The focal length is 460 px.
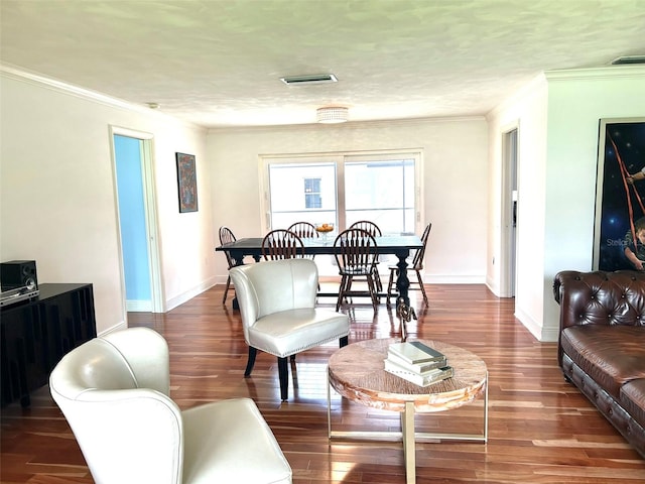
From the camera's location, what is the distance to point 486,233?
636cm

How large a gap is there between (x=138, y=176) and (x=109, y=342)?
380 cm

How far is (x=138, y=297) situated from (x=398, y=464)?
4110mm

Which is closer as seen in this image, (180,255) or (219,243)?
(180,255)

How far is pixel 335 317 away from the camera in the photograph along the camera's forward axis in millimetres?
3268

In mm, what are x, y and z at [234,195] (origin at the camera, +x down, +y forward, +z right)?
(-704, 6871, -1324)

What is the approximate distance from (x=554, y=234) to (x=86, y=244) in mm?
4084

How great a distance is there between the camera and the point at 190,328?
472 cm

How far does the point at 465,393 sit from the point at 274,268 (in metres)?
1.75

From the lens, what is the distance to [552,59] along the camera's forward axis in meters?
3.38

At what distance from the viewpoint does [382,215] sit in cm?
668

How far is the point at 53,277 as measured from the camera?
11.9ft

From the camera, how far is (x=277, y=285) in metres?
3.40

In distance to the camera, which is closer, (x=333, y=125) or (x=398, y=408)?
(x=398, y=408)

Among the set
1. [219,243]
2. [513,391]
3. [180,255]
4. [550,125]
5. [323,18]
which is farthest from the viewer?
[219,243]

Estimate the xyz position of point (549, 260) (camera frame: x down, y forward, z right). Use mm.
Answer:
(161, 3941, 1958)

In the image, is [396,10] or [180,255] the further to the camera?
[180,255]

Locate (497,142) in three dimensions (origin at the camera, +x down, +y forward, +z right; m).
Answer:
(-1.22, 5.64, 2.15)

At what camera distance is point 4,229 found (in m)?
3.15

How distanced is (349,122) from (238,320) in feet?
10.6

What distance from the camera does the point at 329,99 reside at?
4672 mm

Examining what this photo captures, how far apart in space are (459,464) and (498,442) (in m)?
0.32

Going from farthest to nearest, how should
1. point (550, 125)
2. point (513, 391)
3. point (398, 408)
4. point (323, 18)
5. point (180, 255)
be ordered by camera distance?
point (180, 255)
point (550, 125)
point (513, 391)
point (323, 18)
point (398, 408)
